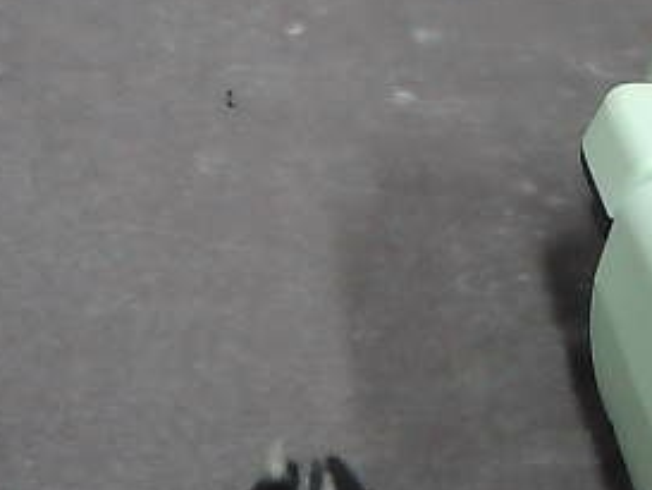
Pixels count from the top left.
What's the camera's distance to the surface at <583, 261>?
37.2 centimeters or so.
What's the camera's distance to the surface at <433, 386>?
31.3 centimeters or so.
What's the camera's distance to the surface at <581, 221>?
39.4 centimeters or so.
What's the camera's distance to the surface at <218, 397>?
30.2 centimeters or so.
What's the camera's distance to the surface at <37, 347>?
31.3 centimeters or so.
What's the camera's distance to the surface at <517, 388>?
31.4 centimeters or so.
